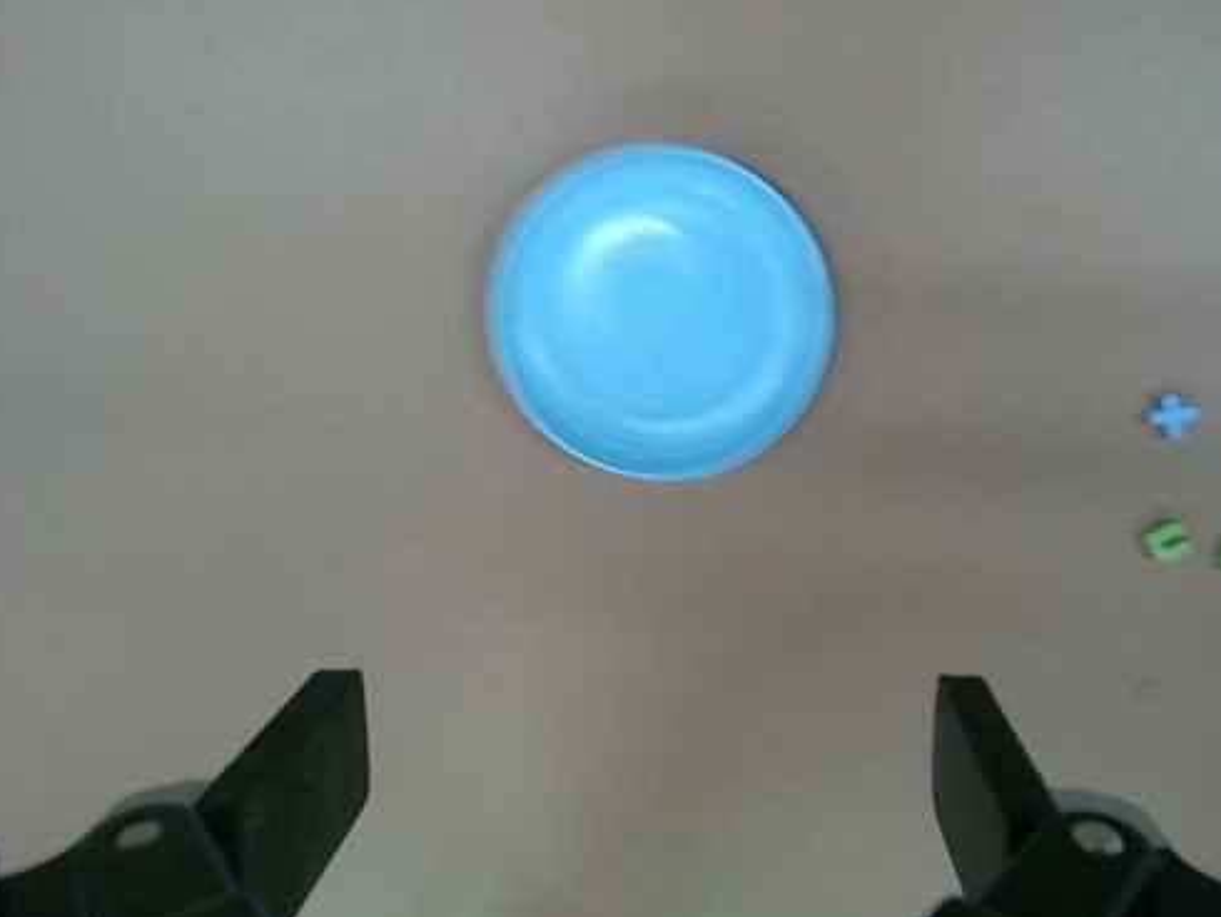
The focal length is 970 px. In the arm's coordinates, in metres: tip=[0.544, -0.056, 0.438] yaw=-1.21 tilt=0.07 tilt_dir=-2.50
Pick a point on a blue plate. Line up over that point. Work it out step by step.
Blue plate: at (661, 310)
Where the gripper would land: (680, 354)
Error right in the picture: about -0.011 m
Error up in the picture: about 0.027 m
Picture right, in the arm's axes = (cos(yaw), sin(yaw)) = (cos(-1.21), sin(-1.21)) = (0.353, -0.936)
Picture up, in the arm's axes = (-sin(yaw), cos(yaw)) = (0.936, 0.353)
Move = error right * picture right + error up * picture up = -0.011 * (0.353, -0.936) + 0.027 * (0.936, 0.353) = (0.021, 0.020) m
Target = tip + move = (0.544, -0.056) + (0.021, 0.020) = (0.565, -0.036) m
Distance to move = sqrt(0.021^2 + 0.020^2) = 0.029 m
Lined up before the move (within 0.02 m)? 0.029 >= 0.02, so no
